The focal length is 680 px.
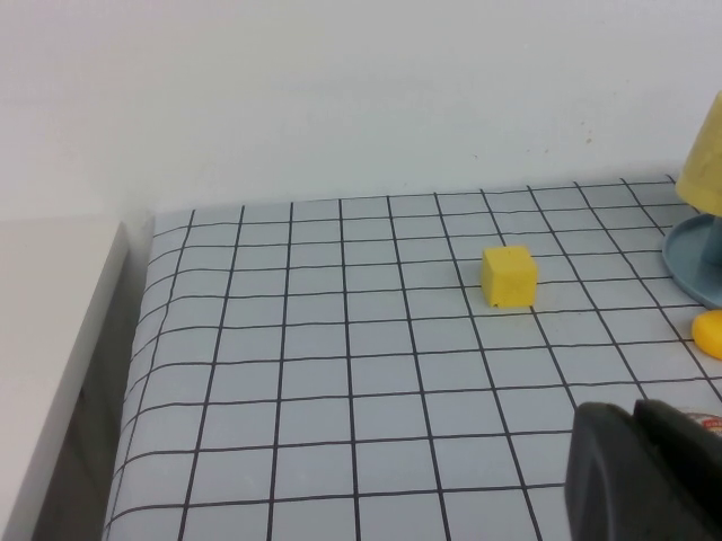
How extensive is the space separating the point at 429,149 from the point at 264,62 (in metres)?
0.168

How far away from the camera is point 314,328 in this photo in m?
0.499

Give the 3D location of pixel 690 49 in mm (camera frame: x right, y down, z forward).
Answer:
(287, -200, 606)

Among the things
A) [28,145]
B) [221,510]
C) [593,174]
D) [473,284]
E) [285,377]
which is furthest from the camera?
[593,174]

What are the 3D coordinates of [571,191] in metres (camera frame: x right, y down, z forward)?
(0.198, -0.082, 0.657)

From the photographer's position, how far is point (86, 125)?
59.6 cm

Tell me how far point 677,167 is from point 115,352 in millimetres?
581

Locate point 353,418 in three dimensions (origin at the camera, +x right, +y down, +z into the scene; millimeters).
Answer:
(-6, 88, 426)

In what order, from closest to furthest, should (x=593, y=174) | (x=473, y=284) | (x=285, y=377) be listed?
(x=285, y=377)
(x=473, y=284)
(x=593, y=174)

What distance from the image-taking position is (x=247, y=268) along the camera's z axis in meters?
0.566

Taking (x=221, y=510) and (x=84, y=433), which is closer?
(x=221, y=510)

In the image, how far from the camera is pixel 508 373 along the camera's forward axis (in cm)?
45.4

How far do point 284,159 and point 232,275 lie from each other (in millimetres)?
134

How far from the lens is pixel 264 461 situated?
0.401 meters

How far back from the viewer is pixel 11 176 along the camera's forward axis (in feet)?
2.022

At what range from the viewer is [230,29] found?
1.840 feet

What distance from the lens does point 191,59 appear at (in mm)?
571

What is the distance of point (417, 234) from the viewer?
0.601m

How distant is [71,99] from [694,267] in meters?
0.523

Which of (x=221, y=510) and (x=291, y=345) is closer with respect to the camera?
(x=221, y=510)

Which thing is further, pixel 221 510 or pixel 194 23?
pixel 194 23

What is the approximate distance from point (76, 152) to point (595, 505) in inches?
24.11

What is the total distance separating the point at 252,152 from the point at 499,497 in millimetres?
383
